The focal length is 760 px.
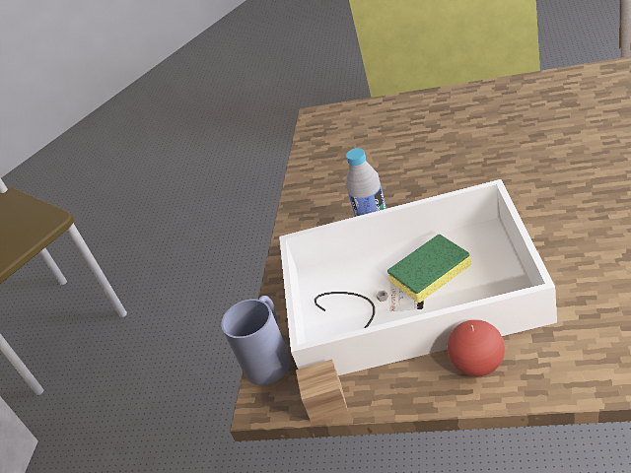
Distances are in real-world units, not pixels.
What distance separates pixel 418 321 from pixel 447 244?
206 millimetres

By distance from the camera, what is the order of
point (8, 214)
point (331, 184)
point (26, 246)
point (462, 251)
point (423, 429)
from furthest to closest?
point (8, 214), point (26, 246), point (331, 184), point (462, 251), point (423, 429)

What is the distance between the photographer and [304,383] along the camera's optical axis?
1.055 meters

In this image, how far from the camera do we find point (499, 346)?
102.2 centimetres

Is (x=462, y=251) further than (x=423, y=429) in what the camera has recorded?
Yes

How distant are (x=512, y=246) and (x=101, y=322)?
1849mm

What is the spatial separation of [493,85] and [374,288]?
61.3 centimetres

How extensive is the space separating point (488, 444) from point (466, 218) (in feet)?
3.000

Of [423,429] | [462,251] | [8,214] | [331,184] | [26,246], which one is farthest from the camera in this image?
[8,214]

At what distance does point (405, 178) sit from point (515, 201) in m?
0.219

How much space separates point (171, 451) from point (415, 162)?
122.8 centimetres

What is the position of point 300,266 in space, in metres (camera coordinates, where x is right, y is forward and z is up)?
(-0.026, 1.311, -0.052)

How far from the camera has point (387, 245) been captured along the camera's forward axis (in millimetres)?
1301

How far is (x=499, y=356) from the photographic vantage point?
1022 millimetres

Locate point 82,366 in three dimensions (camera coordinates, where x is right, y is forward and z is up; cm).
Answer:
(-78.8, 255.4, -43.8)

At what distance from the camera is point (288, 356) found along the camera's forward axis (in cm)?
115.3

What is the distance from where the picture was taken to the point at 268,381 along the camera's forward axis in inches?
44.75

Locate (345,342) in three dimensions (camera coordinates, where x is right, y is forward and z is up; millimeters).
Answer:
(43, 1076, -151)

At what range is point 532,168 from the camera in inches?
53.76

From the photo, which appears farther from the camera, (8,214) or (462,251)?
(8,214)

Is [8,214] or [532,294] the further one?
[8,214]

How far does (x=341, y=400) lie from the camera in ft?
3.447

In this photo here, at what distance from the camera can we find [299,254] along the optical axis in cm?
129.3
